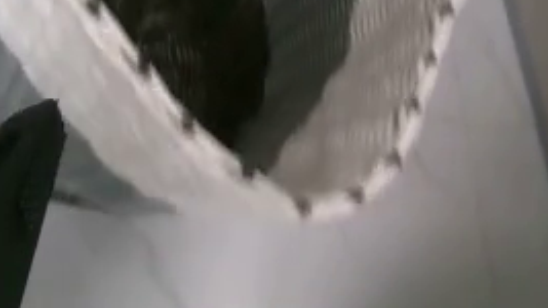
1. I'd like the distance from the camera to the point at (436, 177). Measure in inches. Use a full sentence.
The point at (436, 177) is at a depth of 36.6 inches.
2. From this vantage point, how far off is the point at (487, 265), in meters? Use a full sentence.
Along the camera's viewing axis, the point at (487, 265) is 0.936 meters out.
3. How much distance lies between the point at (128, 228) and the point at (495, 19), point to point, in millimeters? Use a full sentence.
Measured point to point, the point at (128, 228) and the point at (495, 19) are 679 millimeters apart.
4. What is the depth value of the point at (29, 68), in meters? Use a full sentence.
The camera is separated from the point at (29, 68) by 0.396 meters.
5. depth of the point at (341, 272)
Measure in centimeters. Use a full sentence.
The estimated depth of the point at (341, 272) from the camera is 83.0 centimeters.
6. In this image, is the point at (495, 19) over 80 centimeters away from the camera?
Yes
